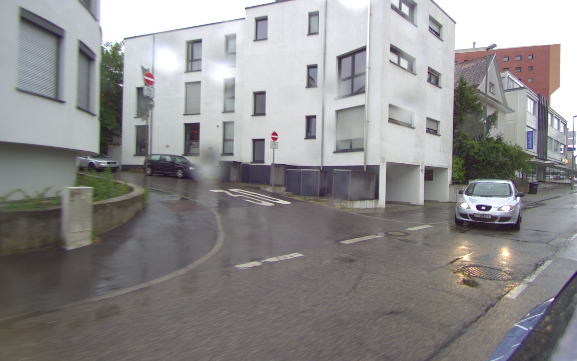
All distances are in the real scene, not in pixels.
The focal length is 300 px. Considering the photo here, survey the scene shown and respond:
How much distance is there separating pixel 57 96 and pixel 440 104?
60.7 ft

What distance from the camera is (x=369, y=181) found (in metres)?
13.2

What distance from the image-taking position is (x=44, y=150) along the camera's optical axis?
7.78m

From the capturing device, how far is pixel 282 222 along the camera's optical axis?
853 cm

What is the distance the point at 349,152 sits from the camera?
15.4m

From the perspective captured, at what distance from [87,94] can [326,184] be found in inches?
437

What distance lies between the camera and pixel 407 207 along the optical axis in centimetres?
1444

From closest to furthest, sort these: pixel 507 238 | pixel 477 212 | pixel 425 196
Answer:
pixel 507 238, pixel 477 212, pixel 425 196

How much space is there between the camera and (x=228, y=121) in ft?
66.4

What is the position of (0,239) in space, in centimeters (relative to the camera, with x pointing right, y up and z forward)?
(-470, -100, 494)

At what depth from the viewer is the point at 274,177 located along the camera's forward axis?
1521cm

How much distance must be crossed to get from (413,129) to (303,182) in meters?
6.59

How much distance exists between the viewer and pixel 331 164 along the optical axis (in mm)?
16191

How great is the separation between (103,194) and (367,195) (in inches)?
395

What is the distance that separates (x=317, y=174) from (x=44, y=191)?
10407mm

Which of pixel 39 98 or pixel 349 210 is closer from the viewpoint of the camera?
pixel 39 98

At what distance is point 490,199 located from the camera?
943 cm

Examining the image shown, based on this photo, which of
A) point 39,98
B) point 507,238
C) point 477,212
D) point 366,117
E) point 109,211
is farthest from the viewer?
point 366,117

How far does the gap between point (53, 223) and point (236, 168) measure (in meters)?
12.0

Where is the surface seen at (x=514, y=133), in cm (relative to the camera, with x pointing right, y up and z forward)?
(2624, 483, 3412)

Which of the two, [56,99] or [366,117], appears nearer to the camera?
[56,99]

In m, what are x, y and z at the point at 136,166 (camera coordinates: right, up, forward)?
(-11.24, 0.79, 22.60)

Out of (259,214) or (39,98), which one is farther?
(259,214)
